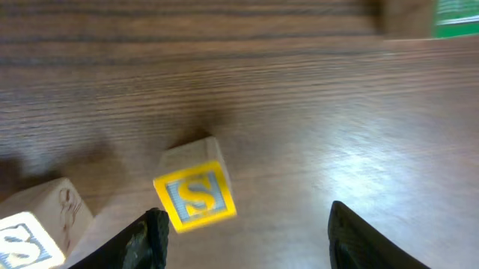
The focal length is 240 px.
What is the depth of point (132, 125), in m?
0.126
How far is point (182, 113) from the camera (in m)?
0.128
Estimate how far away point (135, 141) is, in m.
0.129
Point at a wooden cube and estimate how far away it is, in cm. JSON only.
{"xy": [191, 182], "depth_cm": 10.8}
